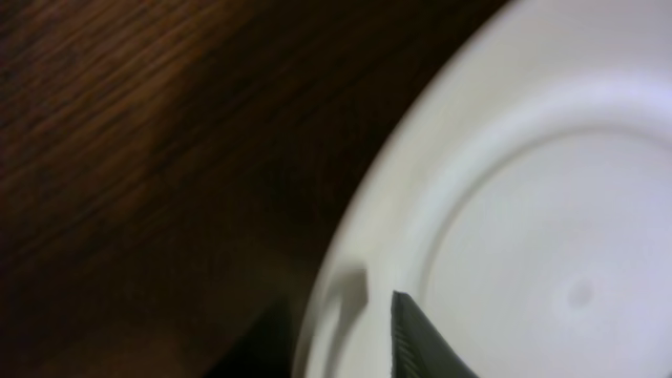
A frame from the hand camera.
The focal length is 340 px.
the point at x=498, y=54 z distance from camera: 96mm
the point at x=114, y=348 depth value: 103mm
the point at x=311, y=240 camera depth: 105mm
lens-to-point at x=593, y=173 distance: 105mm
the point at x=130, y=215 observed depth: 97mm
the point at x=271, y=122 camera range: 98mm
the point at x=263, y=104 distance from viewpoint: 97mm
